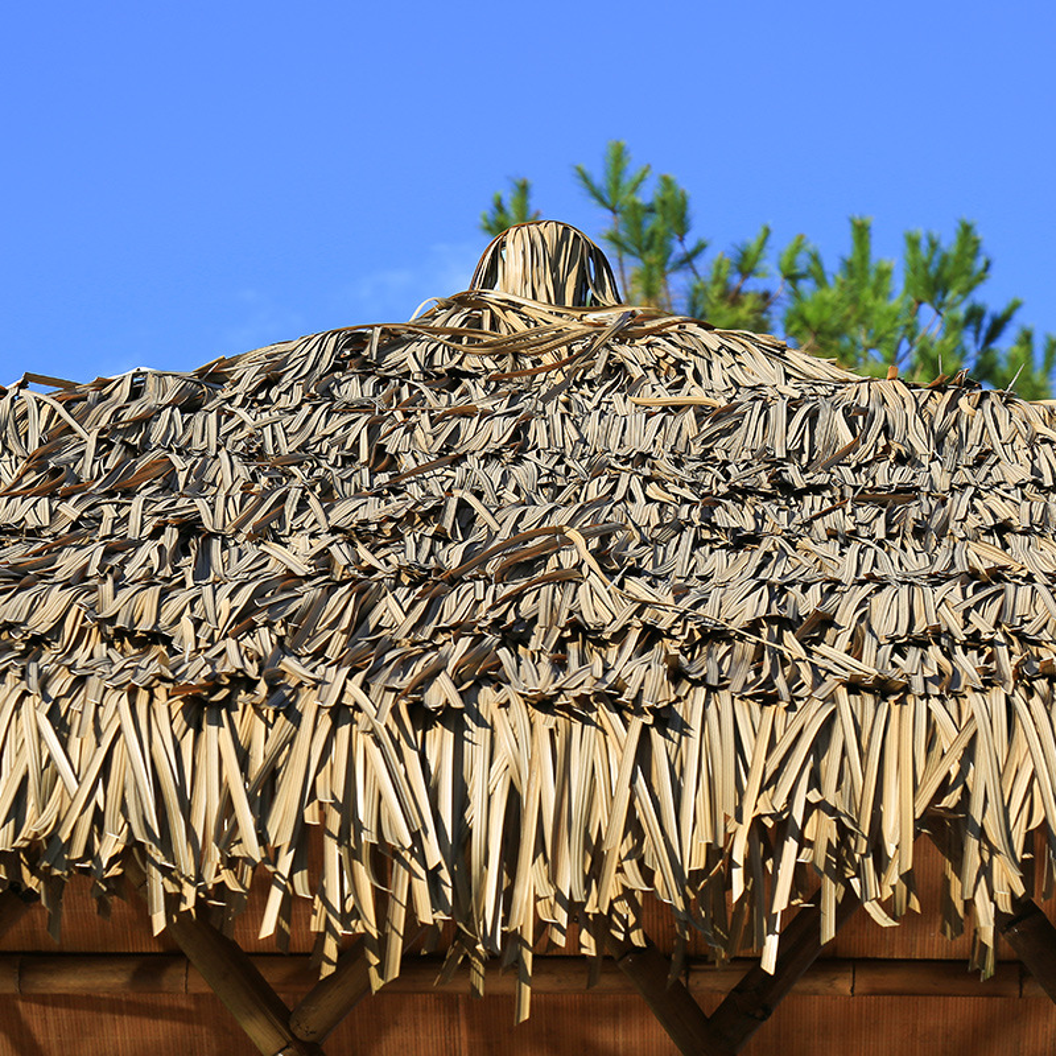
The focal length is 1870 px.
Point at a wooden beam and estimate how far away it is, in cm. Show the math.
Location: (333, 997)
Edge pixels: (300, 1038), (366, 952)
Apparent span = sqrt((366 - 300)**2 + (1038 - 952)**2) = 108 px
Physical span ~ 23.7 cm
Distance from the camera = focal length * physical span / apparent span = 1870 * 23.7 / 108 = 410.4 cm
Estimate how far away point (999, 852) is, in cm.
351.8
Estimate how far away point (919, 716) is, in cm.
354.9
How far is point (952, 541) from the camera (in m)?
3.974
